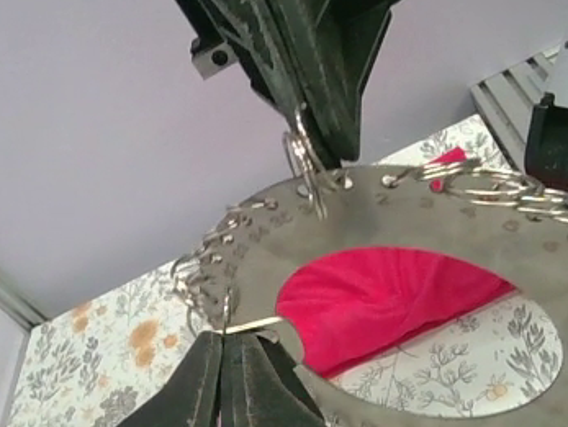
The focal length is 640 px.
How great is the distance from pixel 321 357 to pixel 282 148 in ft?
1.128

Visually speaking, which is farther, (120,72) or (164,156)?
(164,156)

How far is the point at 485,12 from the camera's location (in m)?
0.775

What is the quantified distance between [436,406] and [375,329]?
3.76 inches

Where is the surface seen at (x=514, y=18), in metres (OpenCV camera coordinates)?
(0.268, -0.226, 0.784)

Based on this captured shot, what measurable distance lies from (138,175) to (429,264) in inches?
16.74

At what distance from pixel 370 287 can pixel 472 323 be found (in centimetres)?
10.8

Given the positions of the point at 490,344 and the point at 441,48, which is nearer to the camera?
the point at 490,344

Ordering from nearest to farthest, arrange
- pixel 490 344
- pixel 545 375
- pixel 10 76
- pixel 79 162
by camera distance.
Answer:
pixel 545 375, pixel 490 344, pixel 10 76, pixel 79 162

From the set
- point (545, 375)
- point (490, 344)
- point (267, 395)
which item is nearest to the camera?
point (267, 395)

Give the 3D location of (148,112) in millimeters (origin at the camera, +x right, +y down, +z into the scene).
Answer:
(-173, -128, 810)

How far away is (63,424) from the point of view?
2.463 feet

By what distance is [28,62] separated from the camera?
2.477 feet

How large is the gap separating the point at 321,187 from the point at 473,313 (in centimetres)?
46.4

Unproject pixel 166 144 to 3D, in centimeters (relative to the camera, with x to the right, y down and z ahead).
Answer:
(-15.6, -8.9, 83.9)

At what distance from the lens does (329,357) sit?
60.6 cm

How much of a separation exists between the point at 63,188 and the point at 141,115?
162 millimetres

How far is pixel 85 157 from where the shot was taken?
83.9cm

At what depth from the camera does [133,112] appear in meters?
0.808

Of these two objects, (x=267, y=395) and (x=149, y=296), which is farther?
(x=149, y=296)

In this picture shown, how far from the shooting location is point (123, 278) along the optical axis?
3.173 feet

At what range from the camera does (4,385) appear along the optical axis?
88.2cm

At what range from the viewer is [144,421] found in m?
0.088
